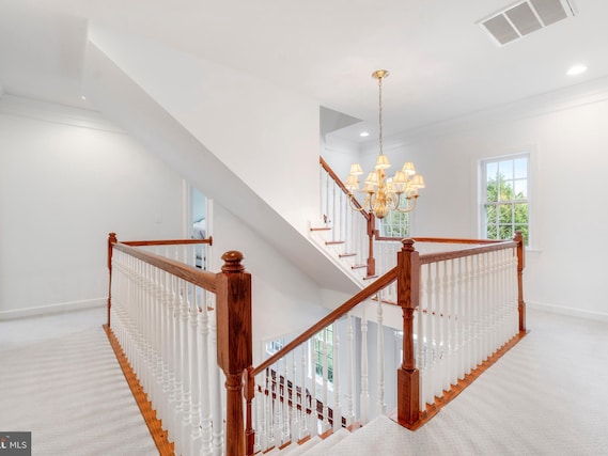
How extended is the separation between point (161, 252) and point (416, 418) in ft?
11.0

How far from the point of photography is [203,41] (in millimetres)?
2617

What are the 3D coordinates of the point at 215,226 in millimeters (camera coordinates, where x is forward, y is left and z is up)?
(4032, 1155, 15)

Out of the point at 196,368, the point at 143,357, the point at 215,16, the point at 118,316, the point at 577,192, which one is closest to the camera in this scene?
the point at 196,368

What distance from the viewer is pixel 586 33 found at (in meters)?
2.66

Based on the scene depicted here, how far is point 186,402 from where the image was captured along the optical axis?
1373 millimetres

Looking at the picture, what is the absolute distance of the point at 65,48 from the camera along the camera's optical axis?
2717 millimetres

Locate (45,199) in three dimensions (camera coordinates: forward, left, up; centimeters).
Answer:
(395, 332, 37)

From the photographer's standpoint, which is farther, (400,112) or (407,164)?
(400,112)

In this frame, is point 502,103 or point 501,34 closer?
point 501,34

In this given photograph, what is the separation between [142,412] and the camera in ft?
6.11

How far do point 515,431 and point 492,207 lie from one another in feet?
11.5

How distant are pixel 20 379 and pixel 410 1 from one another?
3.94 metres

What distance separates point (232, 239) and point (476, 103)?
144 inches

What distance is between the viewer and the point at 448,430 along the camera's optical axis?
1689 millimetres

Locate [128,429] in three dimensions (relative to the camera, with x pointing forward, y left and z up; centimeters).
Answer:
(175, 99, -114)

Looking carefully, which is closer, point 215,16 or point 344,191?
point 215,16

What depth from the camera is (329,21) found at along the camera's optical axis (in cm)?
240

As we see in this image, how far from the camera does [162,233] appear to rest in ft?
16.0

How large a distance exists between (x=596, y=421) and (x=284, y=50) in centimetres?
336

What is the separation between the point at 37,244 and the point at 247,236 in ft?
8.60

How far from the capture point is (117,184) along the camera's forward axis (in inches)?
175

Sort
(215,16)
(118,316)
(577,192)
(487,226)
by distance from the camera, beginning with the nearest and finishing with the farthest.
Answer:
1. (215,16)
2. (118,316)
3. (577,192)
4. (487,226)
